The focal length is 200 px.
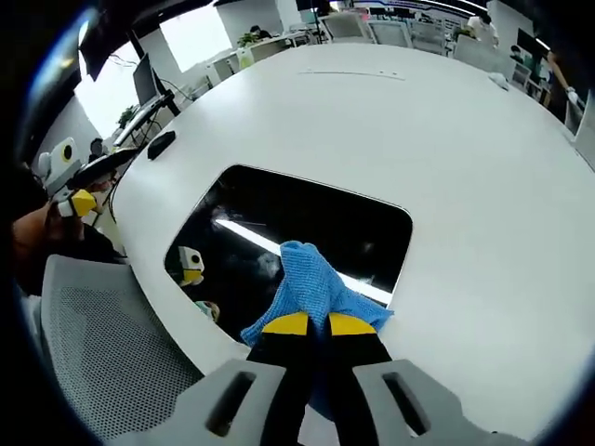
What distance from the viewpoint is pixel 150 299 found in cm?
17.0

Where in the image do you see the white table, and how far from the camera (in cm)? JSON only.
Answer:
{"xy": [464, 158], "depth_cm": 17.0}

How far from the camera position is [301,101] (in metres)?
0.301

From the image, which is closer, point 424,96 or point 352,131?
point 352,131

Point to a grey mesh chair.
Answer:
(112, 362)

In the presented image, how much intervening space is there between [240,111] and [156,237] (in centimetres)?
30.1

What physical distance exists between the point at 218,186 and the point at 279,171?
0.264 ft

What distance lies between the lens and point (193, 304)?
0.155 meters

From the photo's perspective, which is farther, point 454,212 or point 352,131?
point 352,131

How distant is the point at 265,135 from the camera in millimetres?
264

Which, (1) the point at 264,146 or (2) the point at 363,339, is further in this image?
(1) the point at 264,146

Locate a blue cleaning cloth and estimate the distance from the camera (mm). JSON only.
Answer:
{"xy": [311, 284], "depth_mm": 104}

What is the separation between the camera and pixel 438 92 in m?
0.260

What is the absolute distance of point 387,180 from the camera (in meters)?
0.176

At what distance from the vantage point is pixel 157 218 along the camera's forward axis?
23.7 cm

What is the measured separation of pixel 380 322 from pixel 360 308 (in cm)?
2.1

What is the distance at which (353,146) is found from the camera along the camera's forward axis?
210 millimetres

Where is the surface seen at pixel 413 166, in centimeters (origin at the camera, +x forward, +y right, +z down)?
(17.8, 11.2, -6.2)

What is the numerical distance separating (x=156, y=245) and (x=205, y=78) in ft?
15.650

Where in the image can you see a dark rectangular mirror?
(297, 237)

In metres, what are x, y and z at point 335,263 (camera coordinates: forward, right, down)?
(0.145, 0.021, 0.029)
